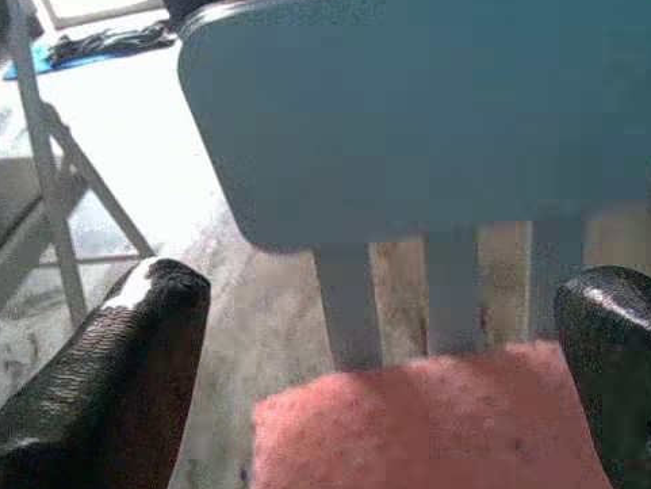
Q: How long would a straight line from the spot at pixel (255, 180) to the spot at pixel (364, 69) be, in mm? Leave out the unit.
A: 112
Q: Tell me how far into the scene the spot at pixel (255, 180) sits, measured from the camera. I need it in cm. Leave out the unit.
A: 41
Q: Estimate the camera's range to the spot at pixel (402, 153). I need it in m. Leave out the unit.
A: 0.40
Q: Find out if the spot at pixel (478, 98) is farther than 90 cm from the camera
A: no
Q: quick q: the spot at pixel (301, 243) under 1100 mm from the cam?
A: yes
